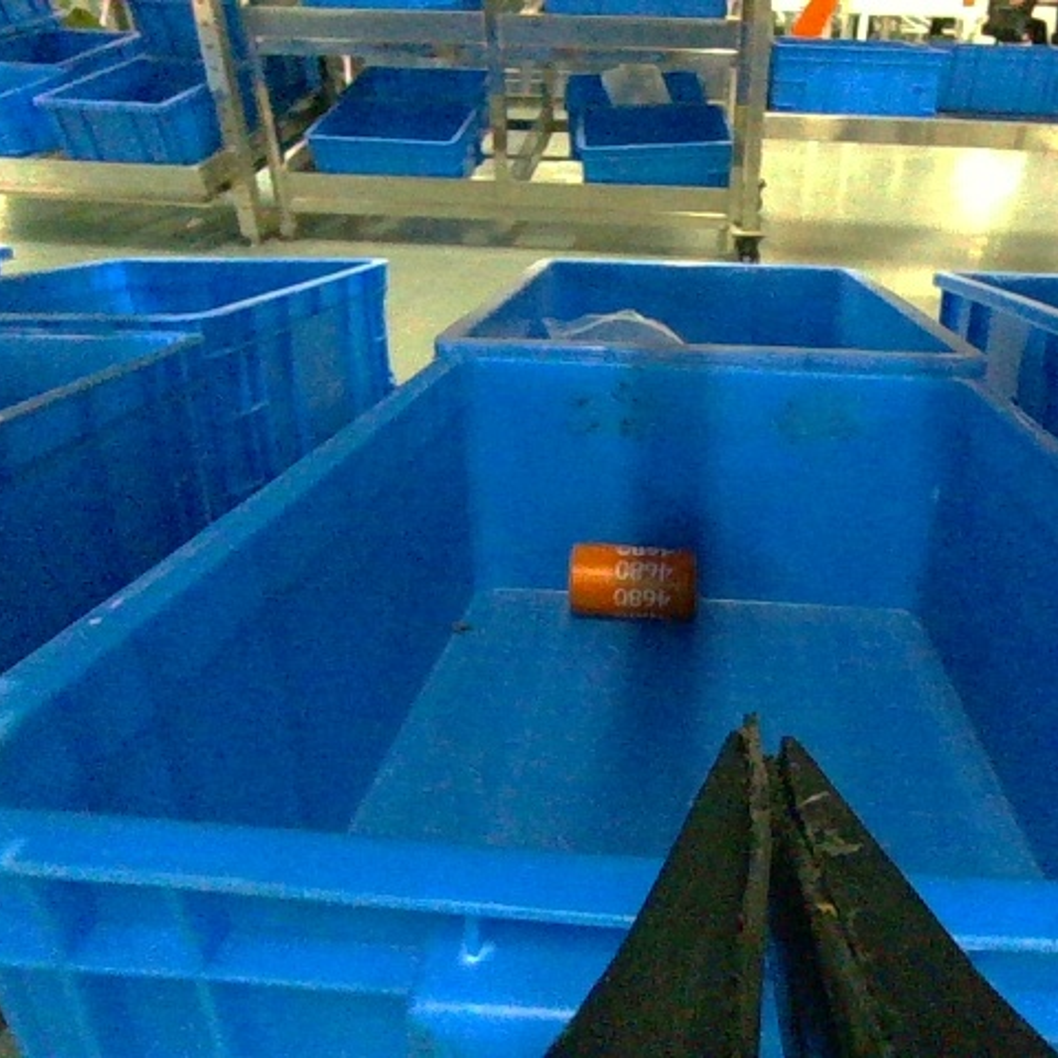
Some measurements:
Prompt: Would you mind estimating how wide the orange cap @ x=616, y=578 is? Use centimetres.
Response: ~4.4 centimetres

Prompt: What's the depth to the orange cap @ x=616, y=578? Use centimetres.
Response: ~54.6 centimetres

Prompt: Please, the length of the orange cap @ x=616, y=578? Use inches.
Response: ~3.1 inches

